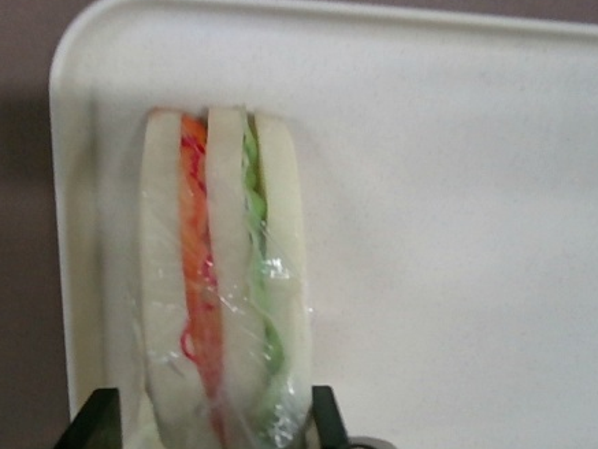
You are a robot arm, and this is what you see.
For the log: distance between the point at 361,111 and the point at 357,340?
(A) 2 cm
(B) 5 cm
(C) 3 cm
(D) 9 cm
(D)
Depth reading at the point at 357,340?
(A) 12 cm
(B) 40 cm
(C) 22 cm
(C)
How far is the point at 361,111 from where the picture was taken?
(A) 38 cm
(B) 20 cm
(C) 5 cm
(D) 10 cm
(B)
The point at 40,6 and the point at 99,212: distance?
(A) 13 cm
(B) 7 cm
(B)
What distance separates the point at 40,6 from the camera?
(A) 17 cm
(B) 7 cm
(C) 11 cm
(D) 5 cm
(A)
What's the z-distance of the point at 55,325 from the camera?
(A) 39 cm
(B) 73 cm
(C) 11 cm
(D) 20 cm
(D)
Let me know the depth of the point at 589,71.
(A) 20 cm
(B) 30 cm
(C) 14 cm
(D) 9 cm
(A)
